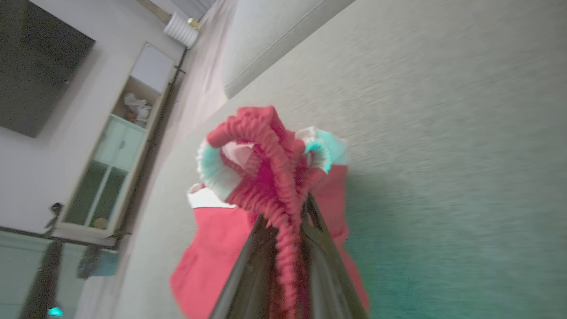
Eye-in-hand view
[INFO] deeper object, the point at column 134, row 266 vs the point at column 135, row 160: point at column 135, row 160
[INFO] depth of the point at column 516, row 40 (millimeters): 133
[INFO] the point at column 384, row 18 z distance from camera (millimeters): 228
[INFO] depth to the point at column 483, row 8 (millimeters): 157
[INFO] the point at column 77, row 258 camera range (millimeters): 1956
